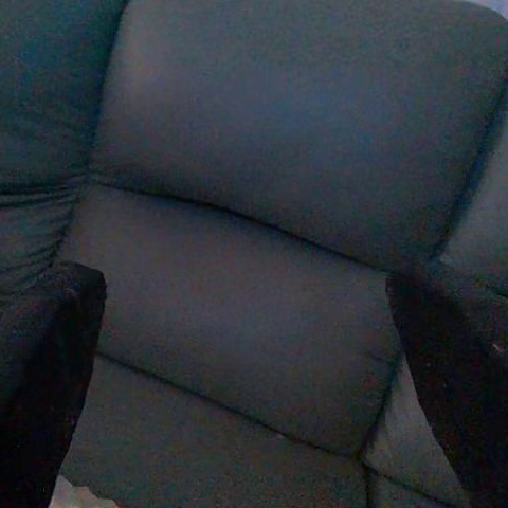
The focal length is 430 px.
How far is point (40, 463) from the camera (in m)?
0.069
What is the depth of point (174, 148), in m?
0.554
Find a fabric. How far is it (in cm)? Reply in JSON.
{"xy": [266, 323], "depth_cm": 55.2}
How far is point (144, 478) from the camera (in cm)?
47.6
